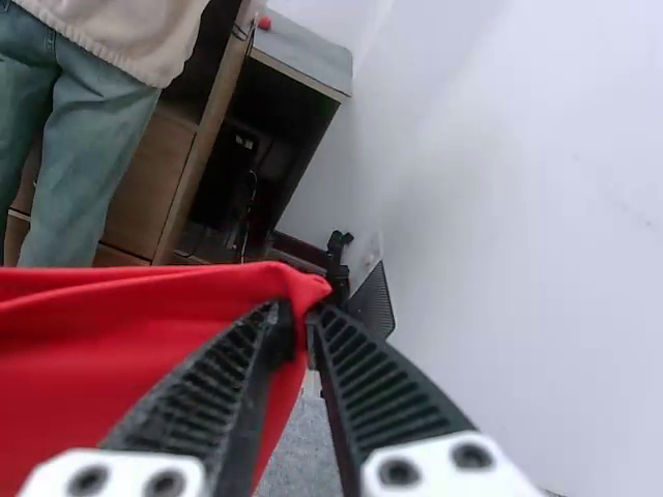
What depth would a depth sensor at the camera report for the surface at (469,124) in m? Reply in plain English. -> 1.20 meters from the camera.
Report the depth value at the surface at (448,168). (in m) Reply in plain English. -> Close to 1.25 meters.
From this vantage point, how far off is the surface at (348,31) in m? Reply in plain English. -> It's about 1.55 meters away.
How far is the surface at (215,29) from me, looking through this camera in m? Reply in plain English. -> Roughly 0.99 meters from the viewpoint.
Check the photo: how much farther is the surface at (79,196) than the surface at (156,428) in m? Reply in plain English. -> Around 0.83 meters deeper.
